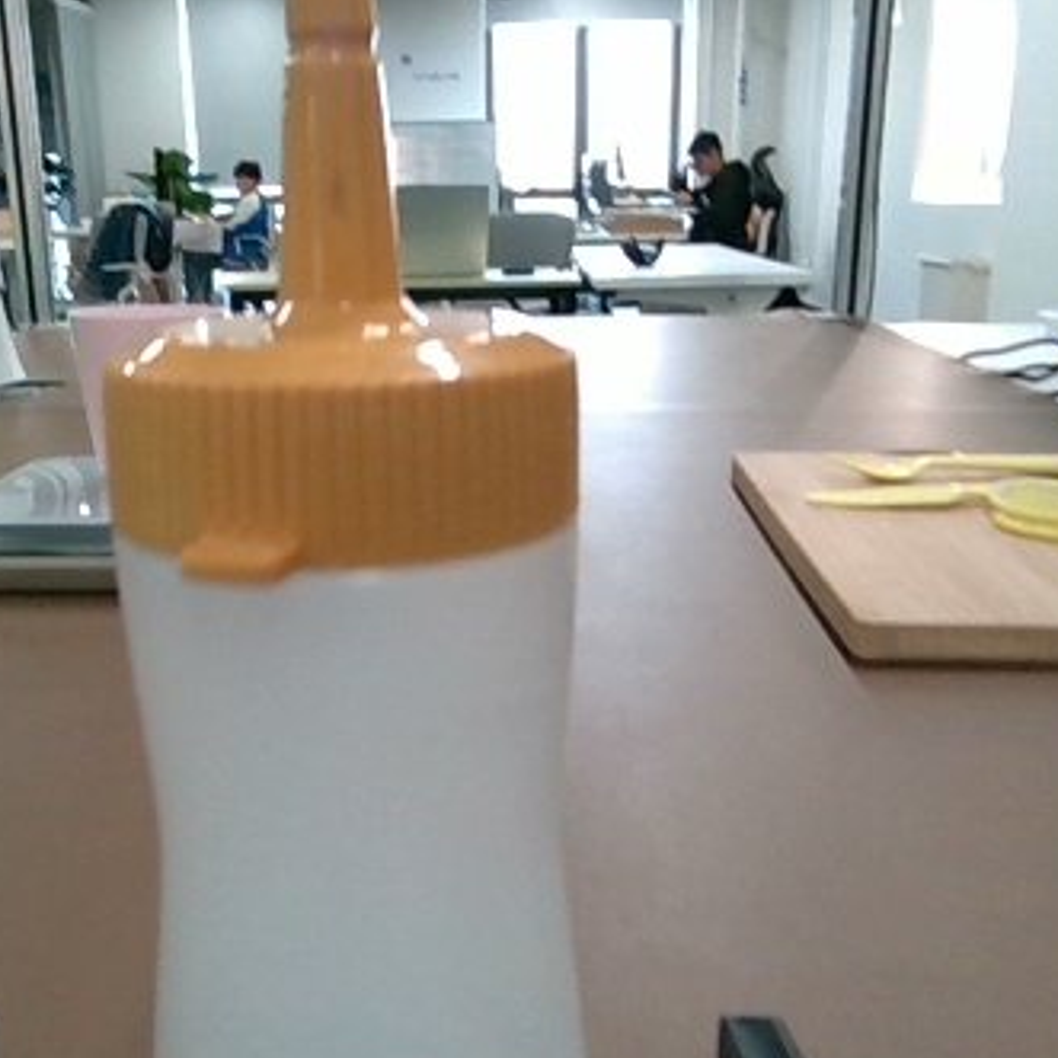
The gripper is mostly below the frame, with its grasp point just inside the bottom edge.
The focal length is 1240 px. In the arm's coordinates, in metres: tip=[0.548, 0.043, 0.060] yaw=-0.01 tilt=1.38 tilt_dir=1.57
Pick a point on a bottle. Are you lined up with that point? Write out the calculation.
Bottle: pixel (350, 487)
Going straight down, the gripper lands at: (364, 1037)
Offset right in the image ~ 0.004 m
Offset up in the image ~ -0.023 m, after correcting for the viewing angle (in raw pixels, the point is above the landing spot)
Image right, in the arm's axes = (cos(yaw), sin(yaw)) = (cos(-0.01), sin(-0.01)) = (1.000, -0.010)
Image up, in the arm's axes = (-sin(yaw), cos(yaw)) = (0.010, 1.000)
Move = offset right * image right + offset up * image up = 0.004 * (1.000, -0.010) + (-0.023) * (0.010, 1.000) = (0.004, -0.023) m
Target = tip + move = (0.548, 0.043) + (0.004, -0.023) = (0.552, 0.020) m
Distance to move = sqrt(0.004**2 + (-0.023)**2) = 0.023 m
Lined up (within 0.02 m)? 0.023 >= 0.02, so no
